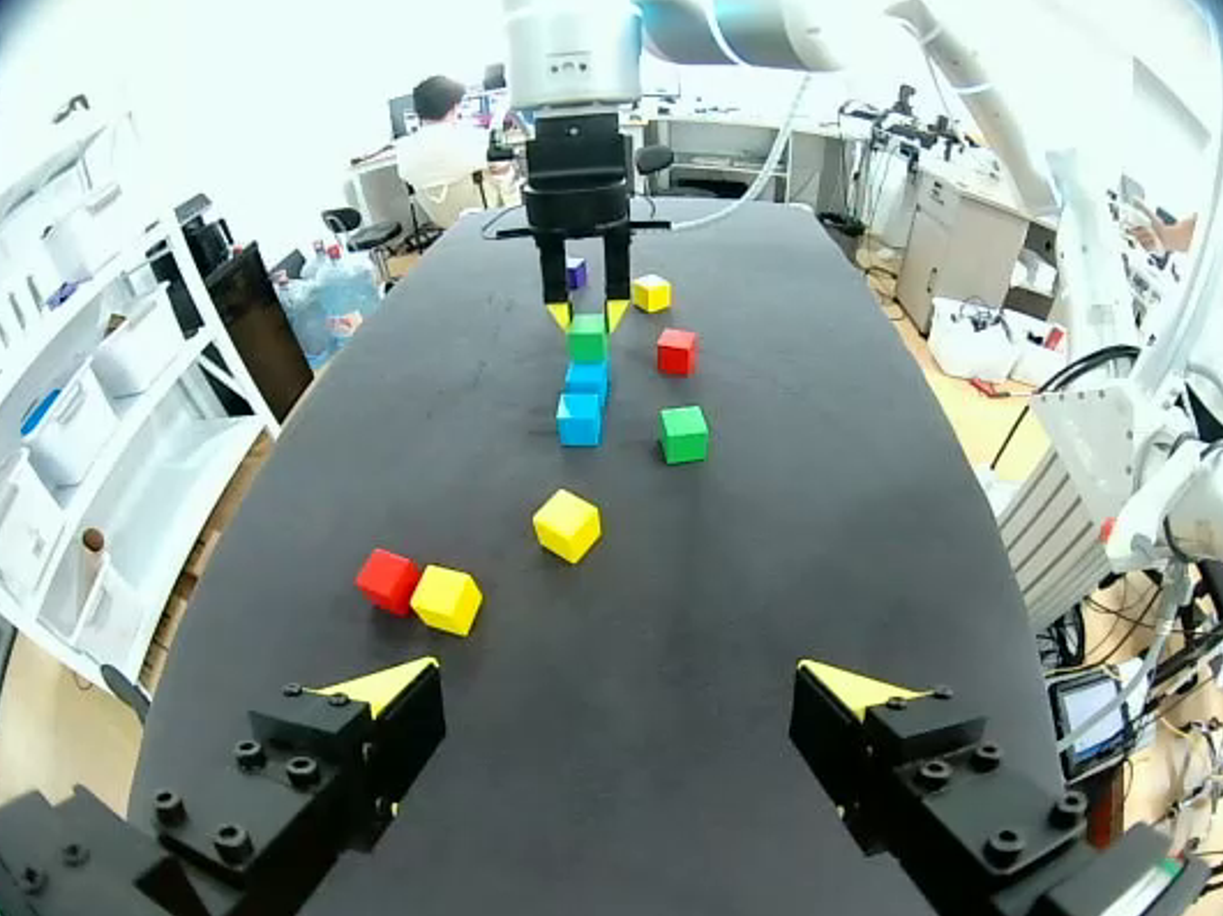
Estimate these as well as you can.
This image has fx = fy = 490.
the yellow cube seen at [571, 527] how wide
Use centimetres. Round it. roughly 4 cm
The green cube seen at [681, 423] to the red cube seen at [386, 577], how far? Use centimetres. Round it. About 24 cm, straight-line.
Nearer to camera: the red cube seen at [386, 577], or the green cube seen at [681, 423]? Pretty sure it's the red cube.
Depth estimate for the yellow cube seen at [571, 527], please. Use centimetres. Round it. Its depth is about 30 cm.
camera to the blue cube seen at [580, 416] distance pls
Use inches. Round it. Approximately 15 in.
